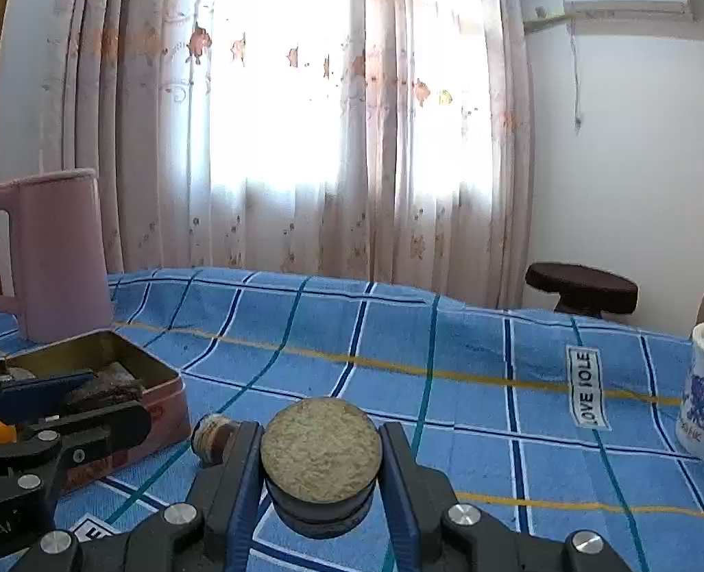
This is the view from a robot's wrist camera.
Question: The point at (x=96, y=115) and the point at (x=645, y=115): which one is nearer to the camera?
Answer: the point at (x=96, y=115)

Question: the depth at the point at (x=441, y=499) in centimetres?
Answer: about 8.2 cm

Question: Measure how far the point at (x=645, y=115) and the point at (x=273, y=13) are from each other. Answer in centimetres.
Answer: about 202.2 cm

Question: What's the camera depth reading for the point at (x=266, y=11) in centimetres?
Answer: about 115.6 cm

